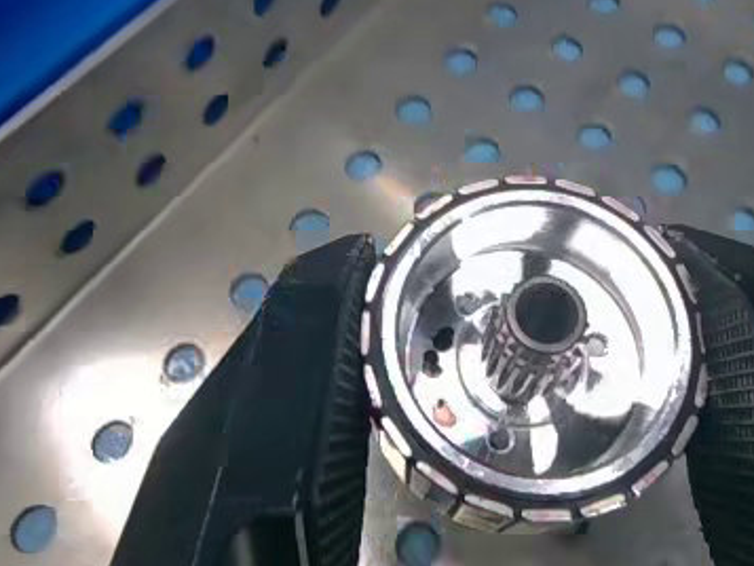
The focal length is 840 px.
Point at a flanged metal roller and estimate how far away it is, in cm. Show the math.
Location: (529, 351)
Endpoints: (512, 178), (552, 524)
Size in the image = √((552 - 512)² + (524 - 178)²) = 348 px
Actual size ≈ 3.7 cm
Distance = focal length · actual size / size in the image = 840 · 3.7 / 348 = 8.9 cm
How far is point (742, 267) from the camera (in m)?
0.088
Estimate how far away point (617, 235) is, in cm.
9.2
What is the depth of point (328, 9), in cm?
17.1
